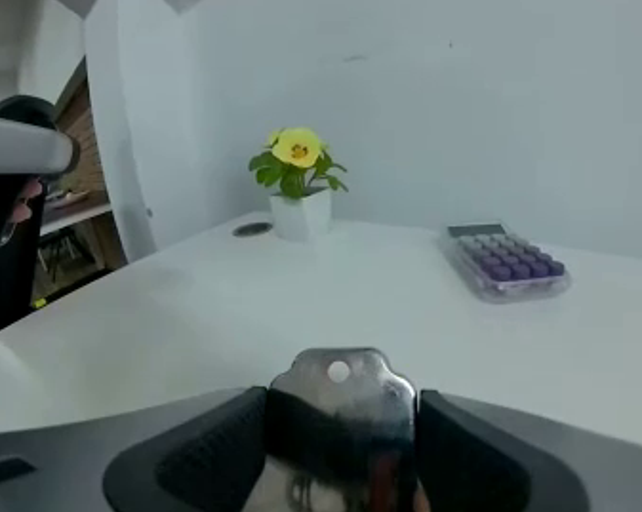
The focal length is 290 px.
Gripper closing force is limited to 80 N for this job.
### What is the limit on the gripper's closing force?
The closing force is limited to 80 N.

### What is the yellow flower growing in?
The yellow flower is in a white pot.

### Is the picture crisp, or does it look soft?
The picture looks somewhat soft, with little fine detail.

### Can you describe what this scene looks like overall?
A white tabletop stands against a pale wall, with a potted plant and a purple-buttoned calculator on it. Dark gripper fingers at the bottom of the view hold a shiny metal object with a hole near its top. On the left, part of some dark and grey equipment is visible, with a brick-like wall further back.

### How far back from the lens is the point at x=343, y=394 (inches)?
The camera is 4.2in from the point at x=343, y=394.

